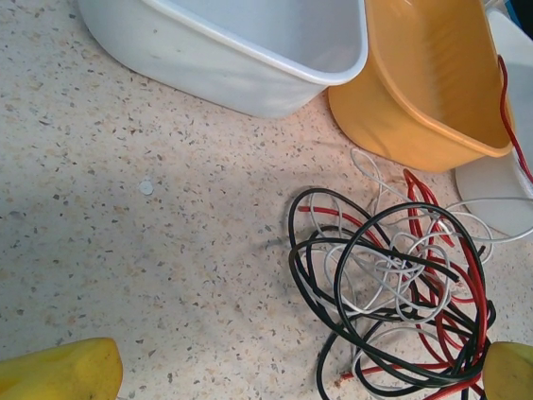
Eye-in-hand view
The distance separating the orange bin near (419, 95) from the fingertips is 34 cm.
